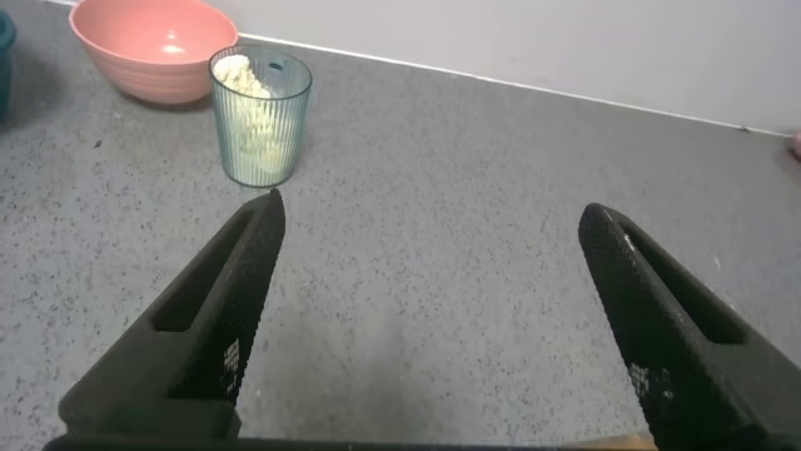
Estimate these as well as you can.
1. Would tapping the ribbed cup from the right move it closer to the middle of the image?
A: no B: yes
A
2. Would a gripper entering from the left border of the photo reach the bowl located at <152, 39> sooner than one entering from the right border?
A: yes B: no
A
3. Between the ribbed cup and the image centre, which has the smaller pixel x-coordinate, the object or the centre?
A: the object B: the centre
A
